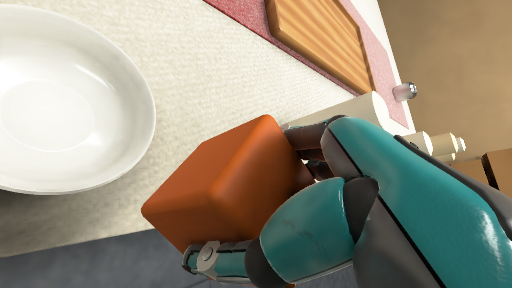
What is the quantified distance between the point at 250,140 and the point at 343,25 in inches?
35.37

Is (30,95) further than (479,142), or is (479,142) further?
(479,142)

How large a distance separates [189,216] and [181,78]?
0.723ft

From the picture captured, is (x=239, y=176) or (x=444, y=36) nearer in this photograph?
(x=239, y=176)

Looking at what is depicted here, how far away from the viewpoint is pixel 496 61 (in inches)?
87.87

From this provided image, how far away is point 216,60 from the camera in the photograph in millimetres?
320

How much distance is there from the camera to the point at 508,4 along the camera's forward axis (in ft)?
7.243

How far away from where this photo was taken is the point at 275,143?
0.321 feet

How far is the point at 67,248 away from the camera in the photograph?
74.6 cm

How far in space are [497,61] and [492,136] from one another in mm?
689

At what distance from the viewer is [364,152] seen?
64 mm

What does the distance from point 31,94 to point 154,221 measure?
0.471 feet

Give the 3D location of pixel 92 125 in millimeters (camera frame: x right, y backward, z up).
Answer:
(-124, -185, 14)

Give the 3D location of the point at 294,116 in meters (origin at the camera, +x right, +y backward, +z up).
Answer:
(0.069, -0.440, 0.050)

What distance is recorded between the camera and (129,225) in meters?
0.193

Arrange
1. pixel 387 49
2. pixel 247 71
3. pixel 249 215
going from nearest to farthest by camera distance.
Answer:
pixel 249 215 → pixel 247 71 → pixel 387 49

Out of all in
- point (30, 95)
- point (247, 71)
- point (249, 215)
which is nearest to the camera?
point (249, 215)

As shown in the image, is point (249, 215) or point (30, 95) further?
point (30, 95)

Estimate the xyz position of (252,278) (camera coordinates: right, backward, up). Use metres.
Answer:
(-0.001, -0.065, -0.036)

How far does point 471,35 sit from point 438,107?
0.726 m

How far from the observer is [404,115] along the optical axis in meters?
1.424

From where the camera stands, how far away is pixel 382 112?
29.8cm
